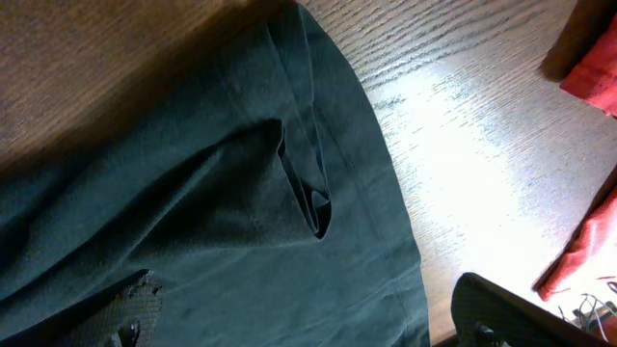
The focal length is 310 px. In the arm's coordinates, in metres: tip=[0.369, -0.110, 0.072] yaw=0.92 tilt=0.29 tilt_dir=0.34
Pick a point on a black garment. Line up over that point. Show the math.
Black garment: at (241, 200)
Where the gripper would land: (269, 162)
Offset right in the image ~ -0.016 m
Offset up in the image ~ -0.020 m
Image right, in the arm's axes = (cos(yaw), sin(yaw)) = (cos(0.92), sin(0.92)) = (0.606, 0.796)
Image up, in the arm's axes = (-sin(yaw), cos(yaw)) = (-0.796, 0.606)
Move = offset right * image right + offset up * image up = -0.016 * (0.606, 0.796) + (-0.020) * (-0.796, 0.606) = (0.006, -0.025) m
Target = tip + move = (0.369, -0.110) + (0.006, -0.025) = (0.375, -0.135) m
Distance to move = sqrt(0.006**2 + (-0.025)**2) = 0.026 m
Lined up before the move (within 0.02 m)? 0.026 >= 0.02, so no
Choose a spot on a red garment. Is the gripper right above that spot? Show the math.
Red garment: at (590, 83)
Where the gripper would land: (269, 162)
Offset right in the image ~ 0.164 m
Offset up in the image ~ 0.033 m
Image right, in the arm's axes = (cos(yaw), sin(yaw)) = (cos(0.92), sin(0.92)) = (0.606, 0.796)
Image up, in the arm's axes = (-sin(yaw), cos(yaw)) = (-0.796, 0.606)
Move = offset right * image right + offset up * image up = 0.164 * (0.606, 0.796) + 0.033 * (-0.796, 0.606) = (0.073, 0.151) m
Target = tip + move = (0.369, -0.110) + (0.073, 0.151) = (0.442, 0.041) m
Distance to move = sqrt(0.073**2 + 0.151**2) = 0.168 m
Lined up (within 0.02 m)? 0.168 >= 0.02, so no
